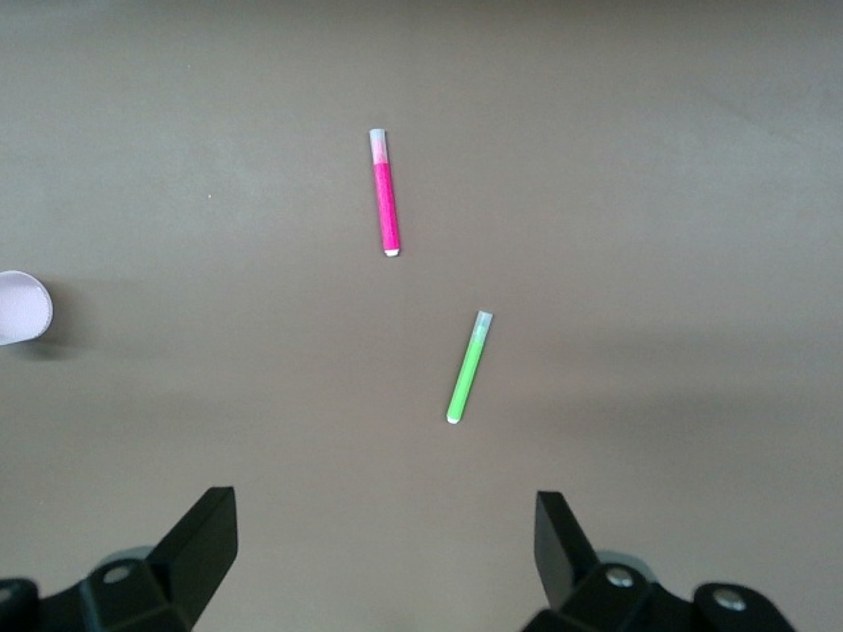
(1) How much left-right adjustment before the fingers are lined up with the green pen at x=484, y=319?
Solution: 80 mm right
(2) How much left-right adjustment before the fingers are lined up with the pink pen at x=376, y=134?
Solution: 37 mm left
(3) From what the wrist cam shows, up or down to be dead-on the pink pen at x=376, y=134?
Solution: Up
(4) Would you say the end effector should go up or down, in its camera view, to point directly at the green pen at x=484, y=319?
Solution: Up
(5) Determine the axial distance between the fingertips and the pink pen at x=376, y=134.
Solution: 396 mm
(6) Along the viewing direction, how far away is the green pen at x=484, y=319?
Solution: 563 mm
